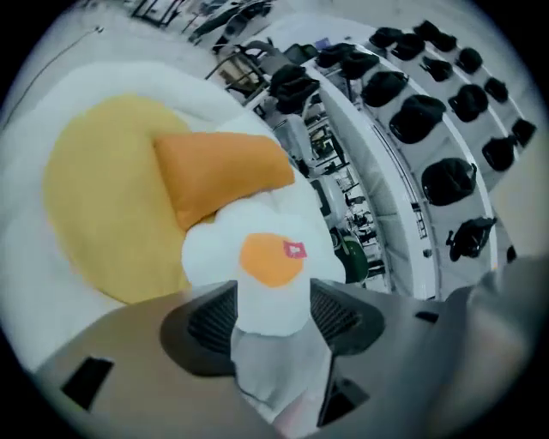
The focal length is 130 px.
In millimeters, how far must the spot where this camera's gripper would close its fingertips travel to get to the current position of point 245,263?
120

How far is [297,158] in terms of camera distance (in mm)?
911

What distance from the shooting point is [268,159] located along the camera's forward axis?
301 mm

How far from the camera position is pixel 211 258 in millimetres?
191

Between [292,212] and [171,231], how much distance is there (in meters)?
0.309

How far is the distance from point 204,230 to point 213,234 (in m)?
0.018

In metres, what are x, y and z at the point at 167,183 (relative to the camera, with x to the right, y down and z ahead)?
(-0.177, -0.057, 0.173)

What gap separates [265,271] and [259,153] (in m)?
0.253

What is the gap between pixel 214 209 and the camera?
0.241m

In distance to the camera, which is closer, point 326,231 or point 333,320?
point 333,320

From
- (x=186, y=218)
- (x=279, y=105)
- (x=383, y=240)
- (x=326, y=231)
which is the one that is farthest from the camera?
(x=383, y=240)

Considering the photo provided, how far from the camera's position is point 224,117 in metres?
0.346

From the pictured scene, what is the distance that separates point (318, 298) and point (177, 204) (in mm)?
230

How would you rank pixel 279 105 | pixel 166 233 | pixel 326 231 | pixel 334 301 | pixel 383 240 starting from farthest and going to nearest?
1. pixel 383 240
2. pixel 279 105
3. pixel 326 231
4. pixel 166 233
5. pixel 334 301

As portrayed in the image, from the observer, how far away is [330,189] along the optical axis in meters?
0.651

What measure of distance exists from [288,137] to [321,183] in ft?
1.354

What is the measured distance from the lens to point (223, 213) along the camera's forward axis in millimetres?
249

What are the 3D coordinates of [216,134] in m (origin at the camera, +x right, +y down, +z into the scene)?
(-0.121, -0.173, 0.227)

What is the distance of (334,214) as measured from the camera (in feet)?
2.023

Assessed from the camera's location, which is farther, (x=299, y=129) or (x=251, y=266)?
(x=299, y=129)

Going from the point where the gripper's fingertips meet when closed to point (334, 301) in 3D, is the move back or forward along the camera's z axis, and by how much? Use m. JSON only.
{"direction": "back", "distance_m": 0.048}

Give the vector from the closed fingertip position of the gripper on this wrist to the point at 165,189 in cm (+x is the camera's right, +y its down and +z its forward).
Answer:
(-18.8, -9.9, 6.2)

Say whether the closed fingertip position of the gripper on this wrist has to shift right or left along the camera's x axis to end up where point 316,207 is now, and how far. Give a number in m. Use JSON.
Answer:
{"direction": "right", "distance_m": 0.137}

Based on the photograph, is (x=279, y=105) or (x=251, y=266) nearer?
(x=251, y=266)

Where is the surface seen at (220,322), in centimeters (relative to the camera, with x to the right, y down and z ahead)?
(-3.5, 6.8, 6.6)

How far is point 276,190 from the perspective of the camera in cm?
40.5

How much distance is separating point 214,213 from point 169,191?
9.8cm
